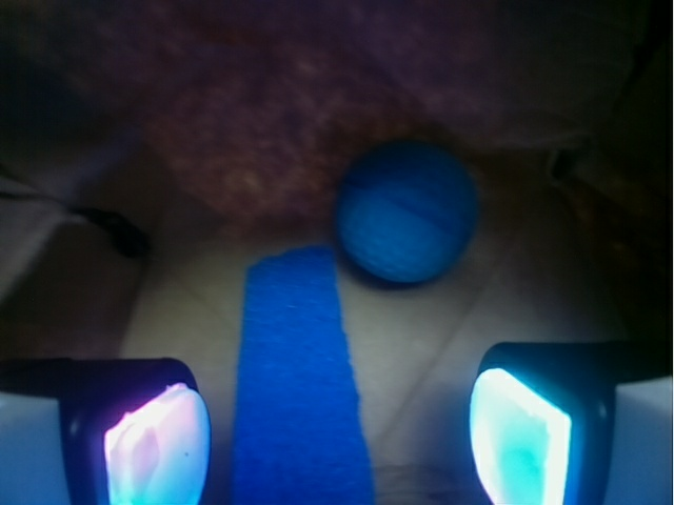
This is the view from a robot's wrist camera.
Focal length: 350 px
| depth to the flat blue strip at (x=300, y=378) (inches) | 3.1 |
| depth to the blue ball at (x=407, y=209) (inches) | 3.5 |
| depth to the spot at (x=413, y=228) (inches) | 3.5 |
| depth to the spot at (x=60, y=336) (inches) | 3.8 |
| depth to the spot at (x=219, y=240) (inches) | 4.9 |
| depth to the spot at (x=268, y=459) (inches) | 2.7 |
